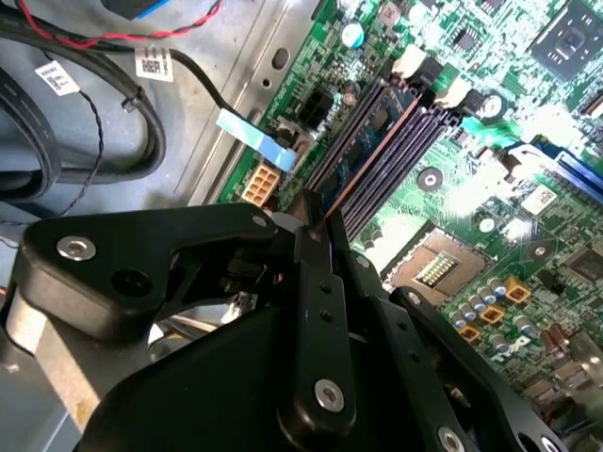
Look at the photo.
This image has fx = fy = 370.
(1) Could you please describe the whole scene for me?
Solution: A black mechanical gripper reaches over the inside of what looks like a computer case. A green circuit board with slots, connectors and many small components fills much of the right side. On the left, black cables and a red wire lie against a gray metal surface.
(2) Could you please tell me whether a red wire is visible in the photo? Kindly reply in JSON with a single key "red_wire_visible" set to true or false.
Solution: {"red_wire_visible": true}
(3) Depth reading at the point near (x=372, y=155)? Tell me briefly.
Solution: That's 152 mm.
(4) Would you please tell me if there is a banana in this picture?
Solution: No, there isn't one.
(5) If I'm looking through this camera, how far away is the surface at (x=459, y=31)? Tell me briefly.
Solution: It's about 142 mm away.
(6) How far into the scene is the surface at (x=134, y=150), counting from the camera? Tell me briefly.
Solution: I'd say 186 mm.
